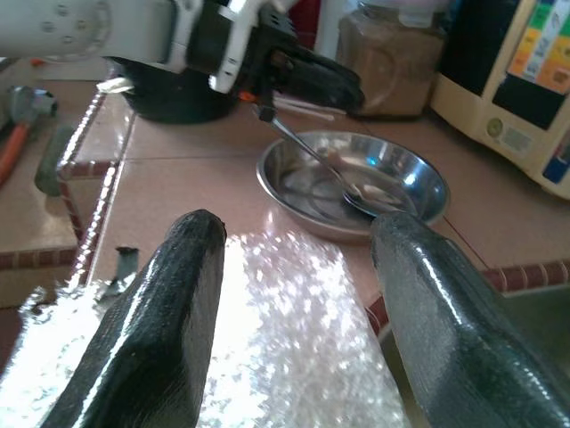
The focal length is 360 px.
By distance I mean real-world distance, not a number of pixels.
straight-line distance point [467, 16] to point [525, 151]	18.0 cm
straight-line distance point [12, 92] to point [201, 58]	55.1 cm
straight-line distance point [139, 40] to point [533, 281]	34.2 cm
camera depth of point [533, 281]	27.1 cm
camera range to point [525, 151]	35.5 cm
